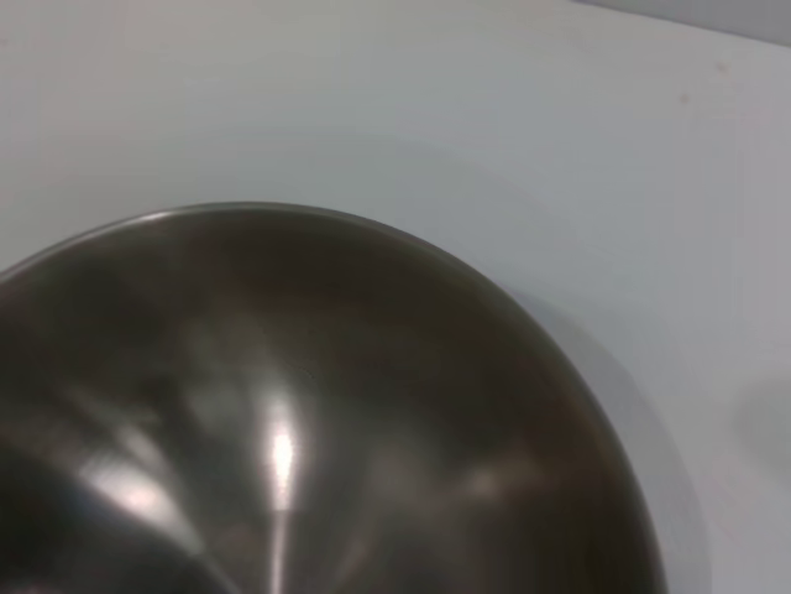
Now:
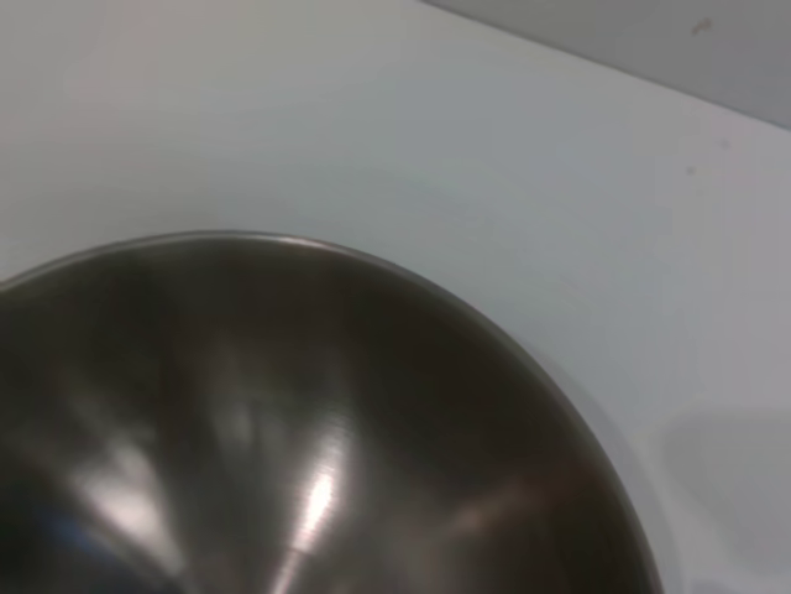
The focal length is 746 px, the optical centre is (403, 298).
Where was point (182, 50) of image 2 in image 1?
[171, 40]
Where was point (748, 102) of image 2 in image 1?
[738, 22]
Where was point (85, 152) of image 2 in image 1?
[88, 148]
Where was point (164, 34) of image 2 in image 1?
[153, 27]
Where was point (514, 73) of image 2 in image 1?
[498, 23]
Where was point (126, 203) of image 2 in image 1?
[129, 191]
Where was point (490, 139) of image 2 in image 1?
[478, 90]
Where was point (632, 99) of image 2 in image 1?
[619, 34]
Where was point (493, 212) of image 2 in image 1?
[486, 160]
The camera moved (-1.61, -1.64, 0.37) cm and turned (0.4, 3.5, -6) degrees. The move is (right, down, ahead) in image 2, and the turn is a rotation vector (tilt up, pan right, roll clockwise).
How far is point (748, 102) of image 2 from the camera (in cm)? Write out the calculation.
Same point in image 1: (738, 22)
Lens distortion: small
With the camera's turn undone = (738, 22) rotated by (-0.4, -3.5, 6) degrees = (710, 68)
Disparity in x = 710 - 748 = -38 px
Pixels from centre = 710 - 403 = 307 px
Depth = (focal length * move right - pixels from centre * move ahead) / disparity = (746 * (-1.61) - 307 * 0.37) / (-38) = (-1201.06 - 113.59) / (-38) = -1314.65 / (-38) = 34.6 cm
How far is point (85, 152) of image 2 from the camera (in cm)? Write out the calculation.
Same point in image 1: (88, 148)
Lens distortion: small
With the camera's turn undone = (88, 148) rotated by (-0.4, -3.5, 6) degrees = (51, 114)
Disparity in y = 114 - 152 = -38 px
Pixels from centre = 114 - 298 = -184 px
Depth = (focal length * move down - pixels from centre * move ahead) / disparity = (746 * (-1.64) - (-184) * 0.37) / (-38) = (-1223.44 - (-68.08)) / (-38) = -1155.36 / (-38) = 30.4 cm
